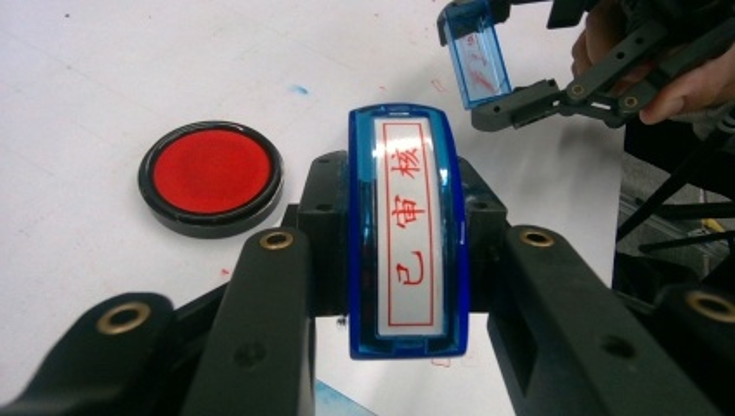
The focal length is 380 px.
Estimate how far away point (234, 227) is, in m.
0.179
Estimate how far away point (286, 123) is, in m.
0.235
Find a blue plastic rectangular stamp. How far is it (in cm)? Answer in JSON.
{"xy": [409, 278], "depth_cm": 8.0}
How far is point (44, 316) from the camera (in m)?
0.149
